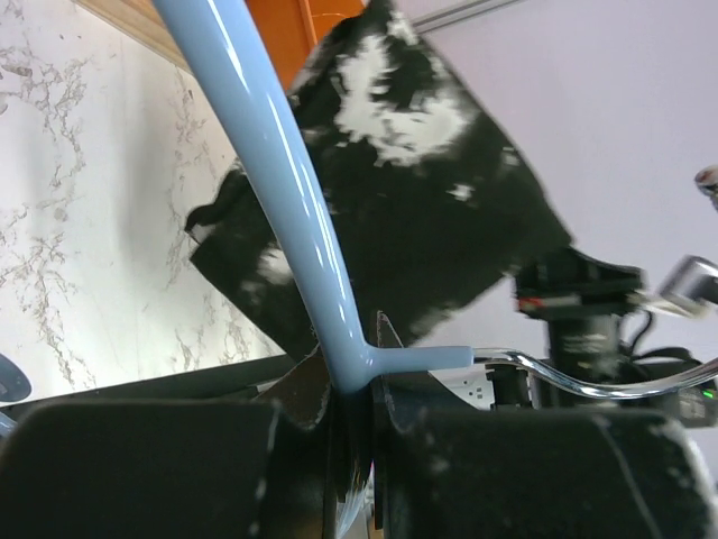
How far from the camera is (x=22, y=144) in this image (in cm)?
39.5

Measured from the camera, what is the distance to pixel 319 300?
80 mm

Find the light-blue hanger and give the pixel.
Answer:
(290, 191)

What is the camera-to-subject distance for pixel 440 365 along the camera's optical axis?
103 mm

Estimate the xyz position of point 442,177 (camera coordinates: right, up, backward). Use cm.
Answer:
(6.3, 7.6, -35.9)

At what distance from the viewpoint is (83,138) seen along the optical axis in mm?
452

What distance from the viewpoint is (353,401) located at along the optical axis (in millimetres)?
83

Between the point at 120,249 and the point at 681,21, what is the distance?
102.2 cm

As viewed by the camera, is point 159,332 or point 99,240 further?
point 159,332

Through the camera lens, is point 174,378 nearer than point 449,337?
Yes

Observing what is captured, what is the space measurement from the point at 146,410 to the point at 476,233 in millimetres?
349

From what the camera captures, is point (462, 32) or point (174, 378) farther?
point (462, 32)

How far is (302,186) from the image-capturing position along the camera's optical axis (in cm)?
6.8

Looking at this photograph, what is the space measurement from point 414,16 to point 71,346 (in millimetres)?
940

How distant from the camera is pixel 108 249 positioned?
0.461m

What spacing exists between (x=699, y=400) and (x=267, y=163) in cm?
41.0

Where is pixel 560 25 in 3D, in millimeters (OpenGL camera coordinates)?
(399, 503, -891)

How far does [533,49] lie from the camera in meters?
0.907
